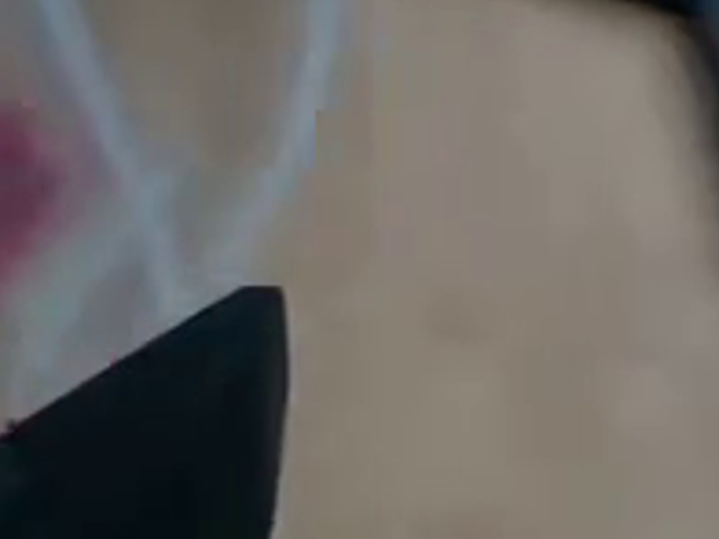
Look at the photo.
which is deeper the spot at pixel (159, 441) or the spot at pixel (497, 104)
A: the spot at pixel (159, 441)
B: the spot at pixel (497, 104)
-> B
How far are the spot at pixel (497, 104) and the spot at pixel (500, 496) from each other?
A: 3 inches
B: 2 inches
C: 5 inches
D: 8 inches
-> D
Could you check if the spot at pixel (434, 166) is closer to the camera than 30 inches?
A: No
B: Yes
-> B
